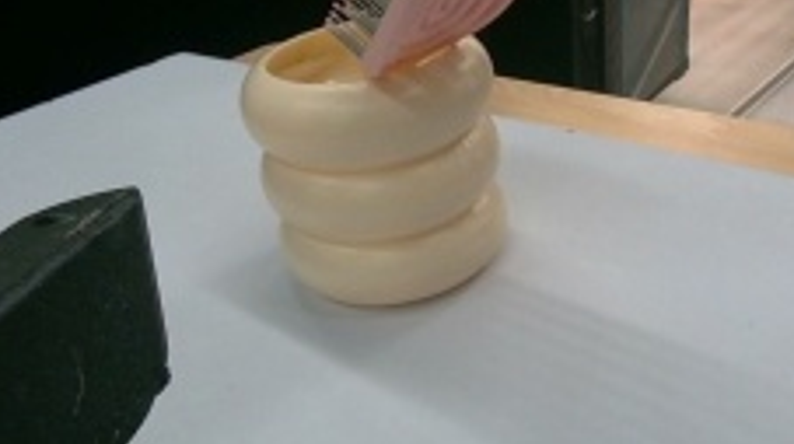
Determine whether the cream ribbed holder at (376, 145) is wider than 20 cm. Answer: no
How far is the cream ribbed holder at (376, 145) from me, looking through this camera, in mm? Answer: 279
